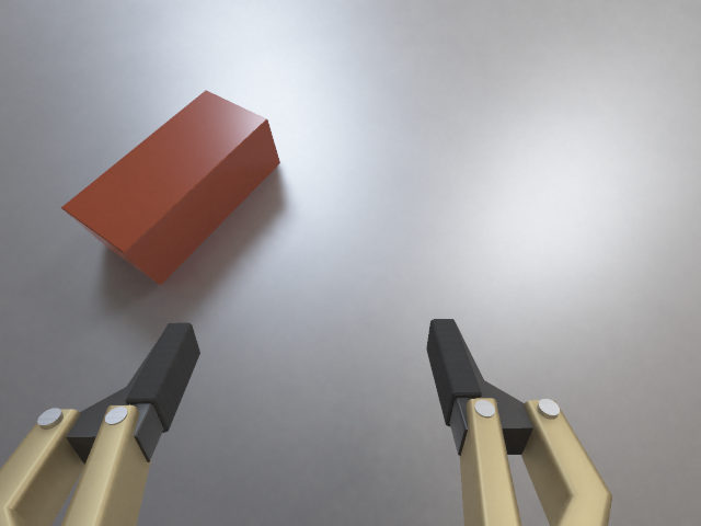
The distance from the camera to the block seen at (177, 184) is 21.4 centimetres.
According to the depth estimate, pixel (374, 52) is 32.8 centimetres from the camera.
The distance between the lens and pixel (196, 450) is 18.5 centimetres.
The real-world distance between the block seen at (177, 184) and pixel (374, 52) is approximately 21.2 centimetres.
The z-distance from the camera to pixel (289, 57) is 32.9 centimetres.
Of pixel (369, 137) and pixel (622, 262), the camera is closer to pixel (622, 262).
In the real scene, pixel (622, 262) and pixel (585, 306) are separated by 3.9 centimetres, point to point.
